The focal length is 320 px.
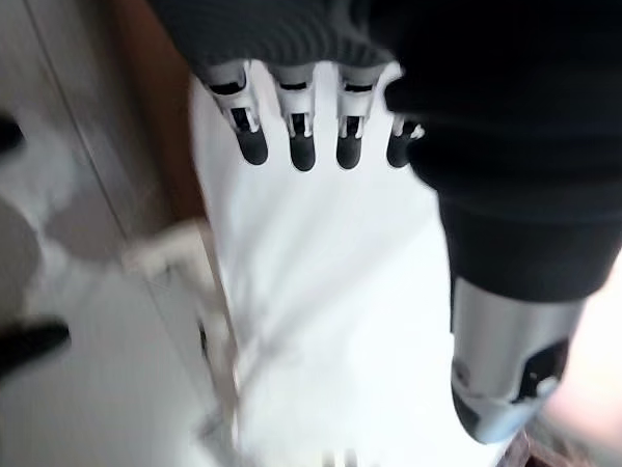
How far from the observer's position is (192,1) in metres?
0.082

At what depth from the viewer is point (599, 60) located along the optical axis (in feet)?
0.154

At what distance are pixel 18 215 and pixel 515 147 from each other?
2.241 feet

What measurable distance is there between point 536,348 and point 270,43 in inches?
4.44

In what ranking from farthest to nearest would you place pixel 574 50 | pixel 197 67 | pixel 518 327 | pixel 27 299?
pixel 27 299 > pixel 197 67 > pixel 518 327 > pixel 574 50

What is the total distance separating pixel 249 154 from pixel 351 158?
0.209 feet

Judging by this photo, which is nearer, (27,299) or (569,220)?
(569,220)

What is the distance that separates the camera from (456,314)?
0.105m

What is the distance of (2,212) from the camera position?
1.666 ft

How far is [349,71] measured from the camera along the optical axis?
0.146 metres

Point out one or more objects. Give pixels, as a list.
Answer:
- white cloth (325, 326)

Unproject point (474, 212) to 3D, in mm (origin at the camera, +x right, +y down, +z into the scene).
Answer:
(36, -5, 72)

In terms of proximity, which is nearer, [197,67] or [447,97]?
[447,97]

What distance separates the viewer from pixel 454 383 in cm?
11.8

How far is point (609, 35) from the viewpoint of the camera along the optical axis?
46 mm

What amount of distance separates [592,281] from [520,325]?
0.072ft

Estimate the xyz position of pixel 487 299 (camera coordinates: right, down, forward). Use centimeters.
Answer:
(4.5, 1.7, 8.3)

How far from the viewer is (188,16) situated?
3.43 inches
